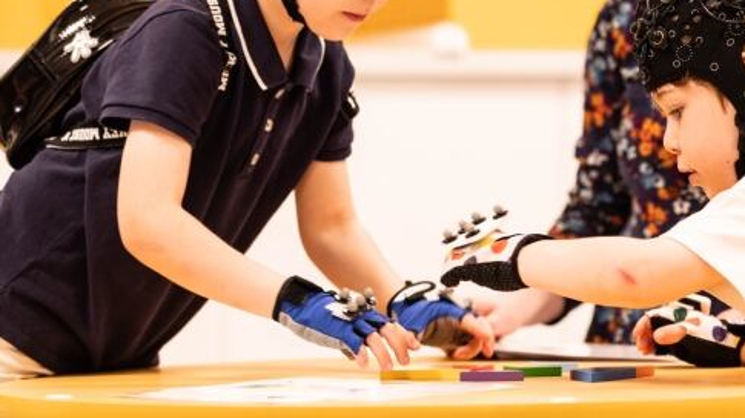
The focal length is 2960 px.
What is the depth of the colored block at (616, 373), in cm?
265.5
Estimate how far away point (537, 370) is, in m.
2.723
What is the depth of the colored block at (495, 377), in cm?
266.3
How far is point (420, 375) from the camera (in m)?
2.688
